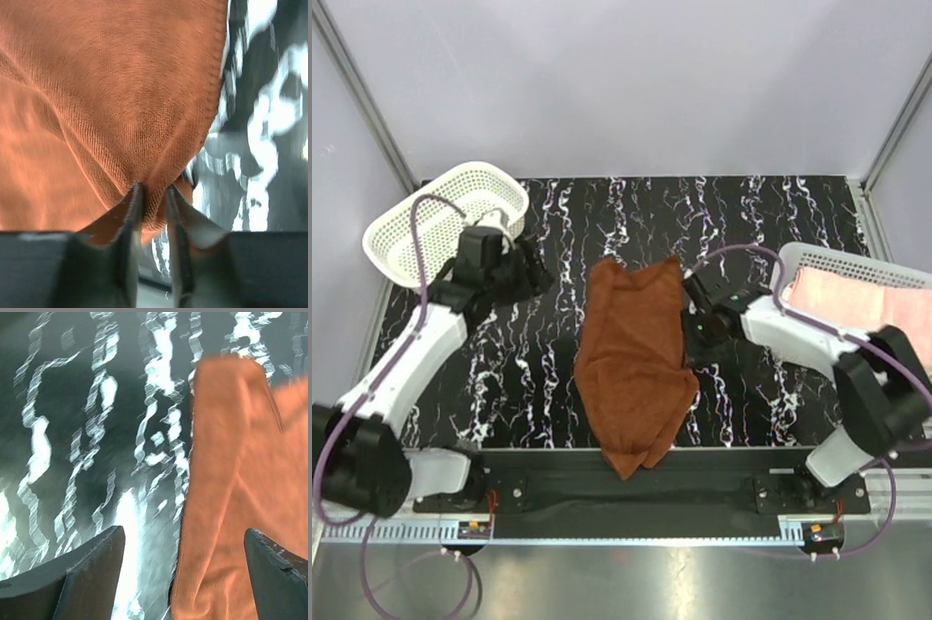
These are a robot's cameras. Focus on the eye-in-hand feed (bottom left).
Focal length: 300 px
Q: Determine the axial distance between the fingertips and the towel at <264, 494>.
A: 15.2 centimetres
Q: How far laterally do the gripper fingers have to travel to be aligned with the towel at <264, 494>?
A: 9.2 centimetres right
